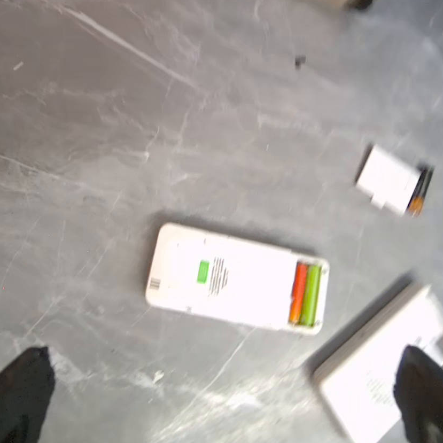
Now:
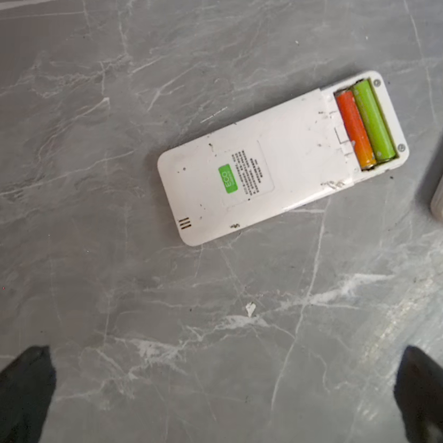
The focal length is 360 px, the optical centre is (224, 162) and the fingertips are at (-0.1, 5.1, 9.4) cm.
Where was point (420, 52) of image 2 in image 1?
[355, 267]
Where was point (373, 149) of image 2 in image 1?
[301, 312]
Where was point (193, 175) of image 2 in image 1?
[181, 253]
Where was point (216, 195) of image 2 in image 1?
[188, 278]
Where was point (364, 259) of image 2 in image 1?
[255, 385]
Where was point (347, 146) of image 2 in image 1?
[288, 299]
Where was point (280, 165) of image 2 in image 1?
[241, 286]
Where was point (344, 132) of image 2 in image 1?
[291, 289]
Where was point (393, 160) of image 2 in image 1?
[309, 327]
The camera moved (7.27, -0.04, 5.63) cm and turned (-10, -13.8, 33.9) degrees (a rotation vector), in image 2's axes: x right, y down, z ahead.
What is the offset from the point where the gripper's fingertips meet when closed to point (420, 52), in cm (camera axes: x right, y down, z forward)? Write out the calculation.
In image 1: (355, 267)
Lens distortion: small, but non-square pixels can throw off triangulation
Estimated depth ≈ 21.2 cm
Right of the camera ≈ 11.6 cm
Down from the camera ≈ -6.1 cm
From the fingertips = (right, down, depth) − fingertips = (11.6, -6.1, 21.2) − (-0.1, 5.1, 9.4) = (11.7, -11.2, 11.8) cm
Is that point where the fingertips would close? no
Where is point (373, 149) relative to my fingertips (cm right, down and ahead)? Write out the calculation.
In image 1: (301, 312)
Lens distortion: small, but non-square pixels can throw off triangulation
Estimated depth ≈ 20.3 cm
Right of the camera = (x − centre x) × depth ÷ focal length = (373 − 224) × 20.3 ÷ 360 = 8.4 cm
Down from the camera = (y − centre y) × depth ÷ focal length = (149 − 162) × 20.3 ÷ 360 = -0.7 cm
From the fingertips = (right, down, depth) − fingertips = (8.4, -0.7, 20.3) − (-0.1, 5.1, 9.4) = (8.5, -5.8, 10.9) cm
Is that point where the fingertips would close? no
